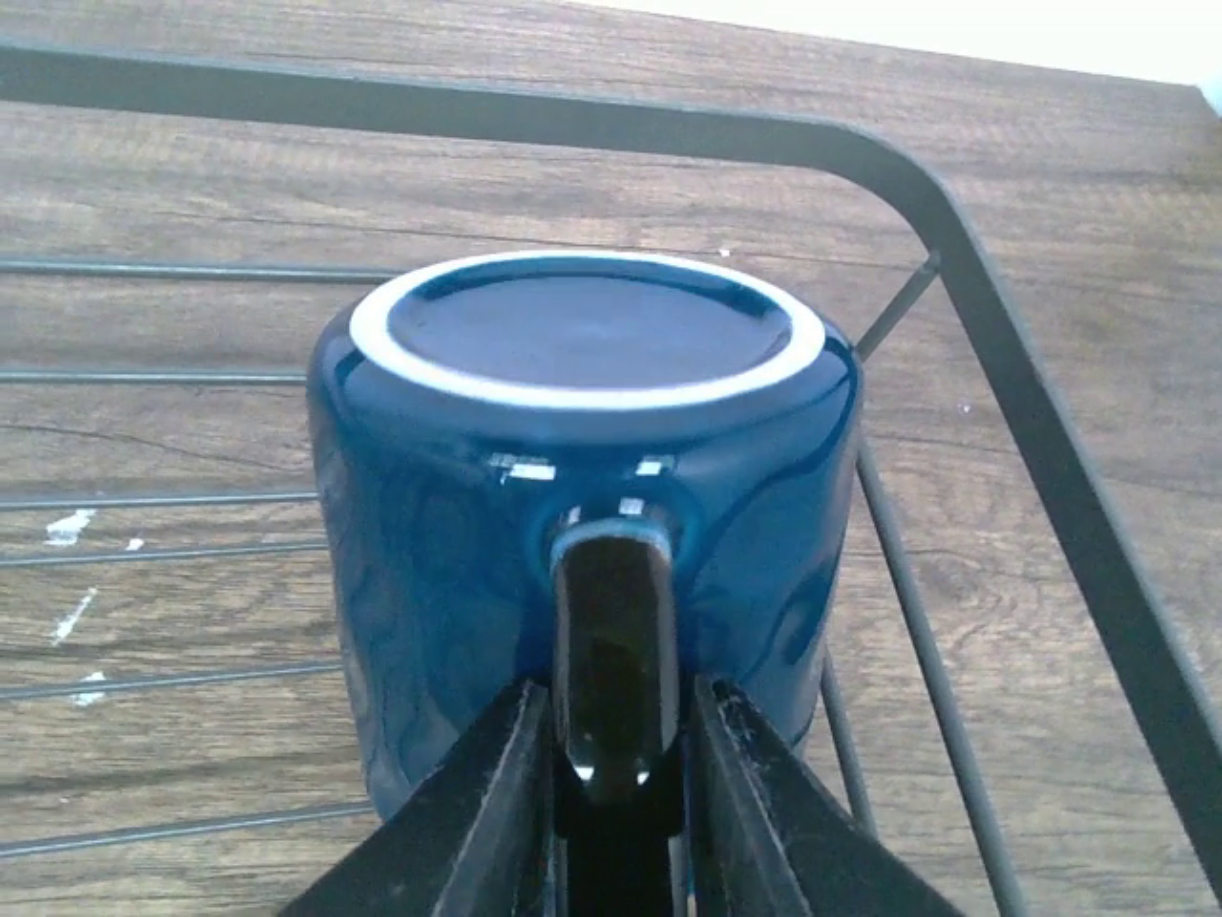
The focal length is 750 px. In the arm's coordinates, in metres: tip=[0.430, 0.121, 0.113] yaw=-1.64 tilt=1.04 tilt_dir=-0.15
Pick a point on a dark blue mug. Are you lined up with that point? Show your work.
Dark blue mug: at (478, 516)
Where the gripper would land if lowered straight down: (619, 727)
Error right in the image ≈ -0.021 m
Error up in the image ≈ 0.024 m
Image right, in the arm's axes = (cos(yaw), sin(yaw)) = (cos(-1.64), sin(-1.64)) = (-0.069, -0.998)
Image up, in the arm's axes = (-sin(yaw), cos(yaw)) = (0.998, -0.069)
Move = error right * image right + error up * image up = -0.021 * (-0.069, -0.998) + 0.024 * (0.998, -0.069) = (0.025, 0.019) m
New position = tip + move = (0.430, 0.121) + (0.025, 0.019) = (0.455, 0.140) m
Length of the move = sqrt(0.025^2 + 0.019^2) = 0.031 m
Lined up (within 0.02 m)? 0.031 >= 0.02, so no
